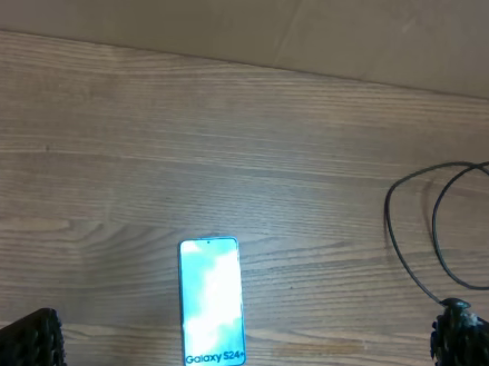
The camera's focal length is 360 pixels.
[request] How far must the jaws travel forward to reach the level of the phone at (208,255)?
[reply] 0.316 meters
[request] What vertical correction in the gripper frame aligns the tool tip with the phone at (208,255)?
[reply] down by 0.195 meters
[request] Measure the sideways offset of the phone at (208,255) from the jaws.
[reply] left by 0.038 meters
